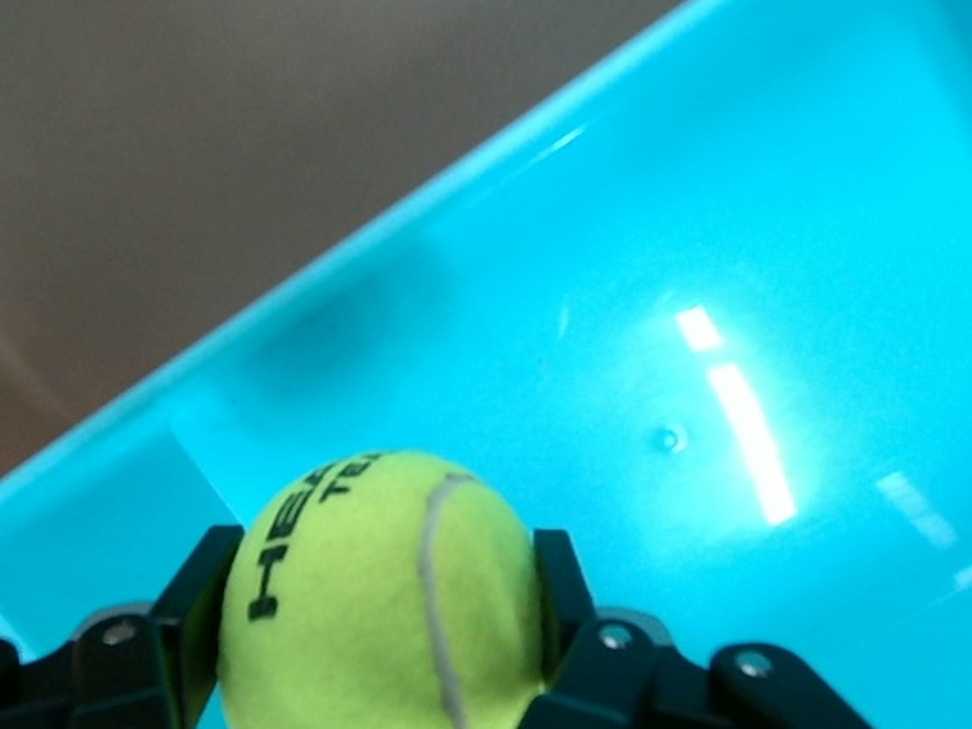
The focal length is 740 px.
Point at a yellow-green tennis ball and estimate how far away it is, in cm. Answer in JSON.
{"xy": [384, 627], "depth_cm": 11.1}
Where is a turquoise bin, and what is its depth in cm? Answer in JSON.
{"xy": [716, 312], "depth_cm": 25.8}
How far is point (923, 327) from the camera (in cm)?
25.6
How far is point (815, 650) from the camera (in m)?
0.276
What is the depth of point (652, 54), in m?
0.148
